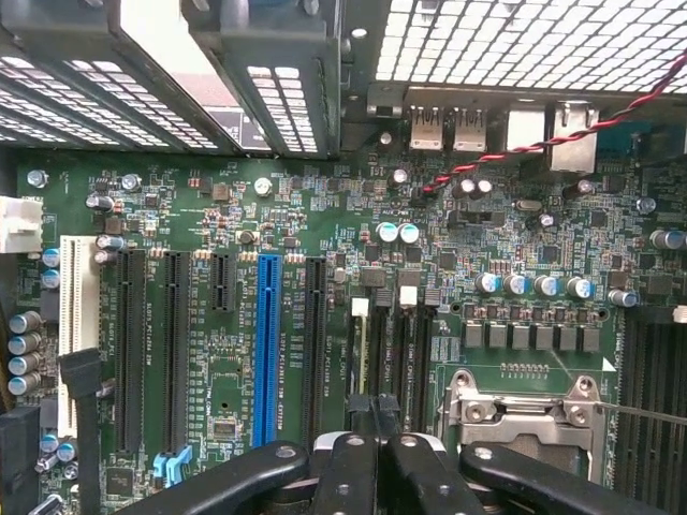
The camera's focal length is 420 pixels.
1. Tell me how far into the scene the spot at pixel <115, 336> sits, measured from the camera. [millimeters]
Around 190 millimeters.
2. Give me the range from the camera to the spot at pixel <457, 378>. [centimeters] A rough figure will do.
Looks like 19 centimeters.
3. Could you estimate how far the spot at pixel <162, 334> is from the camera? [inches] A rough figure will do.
Depth: 7 inches.
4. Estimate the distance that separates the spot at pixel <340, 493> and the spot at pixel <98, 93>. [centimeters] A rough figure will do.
Close to 12 centimeters.
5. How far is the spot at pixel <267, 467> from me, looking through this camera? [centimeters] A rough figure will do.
9 centimeters or so.
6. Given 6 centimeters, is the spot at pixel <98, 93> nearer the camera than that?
Nope
